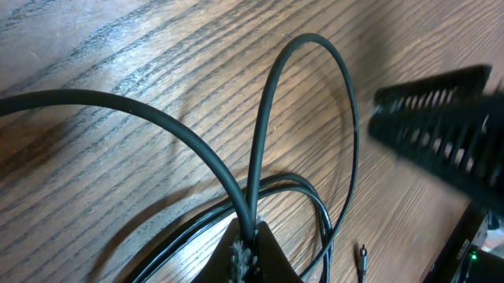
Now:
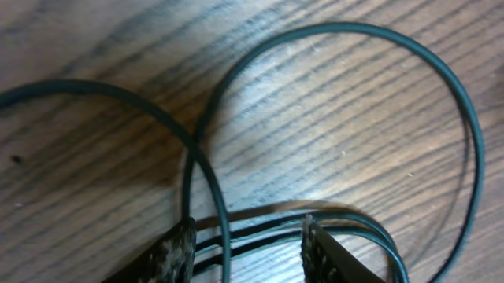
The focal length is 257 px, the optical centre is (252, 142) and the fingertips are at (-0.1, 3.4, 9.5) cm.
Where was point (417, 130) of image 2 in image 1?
[318, 106]
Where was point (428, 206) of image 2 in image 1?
[332, 162]
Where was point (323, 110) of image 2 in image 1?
[250, 101]
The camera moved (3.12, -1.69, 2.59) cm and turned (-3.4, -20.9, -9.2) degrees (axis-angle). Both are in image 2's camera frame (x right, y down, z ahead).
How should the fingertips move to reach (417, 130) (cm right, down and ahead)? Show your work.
Match in image 1: (318, 106)
Lens distortion: small, but the shift is too small to rely on once the turn is undone
Depth ≈ 13.4 cm
Right of the camera = (x - centre x) × depth / focal length = (417 - 252) × 13.4 / 257 = 8.6 cm
Down from the camera = (y - centre y) × depth / focal length = (130 - 142) × 13.4 / 257 = -0.6 cm
From the fingertips = (right, down, depth) - fingertips = (8.6, -0.6, 13.4) - (-0.1, 3.4, 9.5) = (8.7, -4.0, 3.9) cm
Between the fingers? no
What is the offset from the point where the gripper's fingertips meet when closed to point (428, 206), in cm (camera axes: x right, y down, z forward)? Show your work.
Match in image 1: (332, 162)
Lens distortion: small
With the camera's turn undone = (332, 162) rotated by (3.4, 20.9, 9.2) degrees = (449, 173)
Shift in y = 173 - 206 = -33 px
Pixels from centre = 173 - 142 = 31 px
Depth = (focal length × move down - pixels from centre × move ahead) / shift = (257 × (-1.69) - 31 × 2.59) / (-33) = (-434.33 - 80.29) / (-33) = -514.62 / (-33) = 15.6 cm
Right of the camera ≈ 10.8 cm
Down from the camera ≈ 4.0 cm
From the fingertips = (right, down, depth) - fingertips = (10.8, 4.0, 15.6) - (-0.1, 3.4, 9.5) = (10.9, 0.6, 6.1) cm
Between the fingers? no
